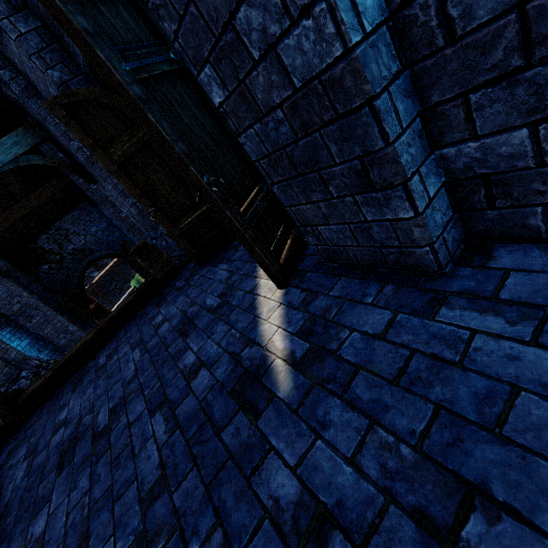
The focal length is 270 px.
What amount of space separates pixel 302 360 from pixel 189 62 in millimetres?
1827

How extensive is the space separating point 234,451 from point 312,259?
5.18ft

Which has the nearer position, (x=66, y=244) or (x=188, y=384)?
(x=188, y=384)

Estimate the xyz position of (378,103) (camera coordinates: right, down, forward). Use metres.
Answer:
(0.41, -0.67, 1.07)

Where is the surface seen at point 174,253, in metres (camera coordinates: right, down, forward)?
(-2.24, -0.47, 6.14)

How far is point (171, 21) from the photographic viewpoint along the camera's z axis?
1.40 meters

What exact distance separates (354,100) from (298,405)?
144cm

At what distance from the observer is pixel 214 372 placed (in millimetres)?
2100

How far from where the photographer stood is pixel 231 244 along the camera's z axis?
13.9ft

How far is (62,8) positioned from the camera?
4.58ft

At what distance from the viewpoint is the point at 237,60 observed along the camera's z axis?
1.30 metres

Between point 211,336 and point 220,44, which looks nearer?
point 220,44

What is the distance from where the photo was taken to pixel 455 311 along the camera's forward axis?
51.5 inches

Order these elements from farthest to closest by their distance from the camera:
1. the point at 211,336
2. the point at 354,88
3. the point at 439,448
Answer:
the point at 211,336
the point at 354,88
the point at 439,448

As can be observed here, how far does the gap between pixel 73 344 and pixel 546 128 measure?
1454cm

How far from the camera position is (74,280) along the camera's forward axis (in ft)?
45.2

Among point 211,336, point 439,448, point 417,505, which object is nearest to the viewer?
point 417,505

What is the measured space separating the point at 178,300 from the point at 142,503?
2.47 meters

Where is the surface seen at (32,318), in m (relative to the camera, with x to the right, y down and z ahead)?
(-9.44, 1.76, 10.73)

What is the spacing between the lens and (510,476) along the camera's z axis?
0.83 metres

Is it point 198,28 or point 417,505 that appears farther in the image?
point 198,28

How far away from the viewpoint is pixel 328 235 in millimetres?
1905

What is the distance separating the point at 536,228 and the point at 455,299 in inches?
18.5
